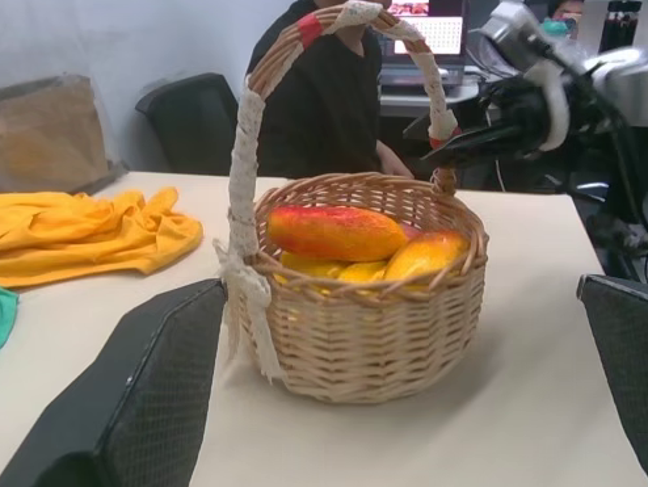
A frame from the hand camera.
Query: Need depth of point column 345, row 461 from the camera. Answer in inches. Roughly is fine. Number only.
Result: 13
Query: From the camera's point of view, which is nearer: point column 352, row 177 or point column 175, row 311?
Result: point column 175, row 311
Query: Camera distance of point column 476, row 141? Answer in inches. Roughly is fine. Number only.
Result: 14
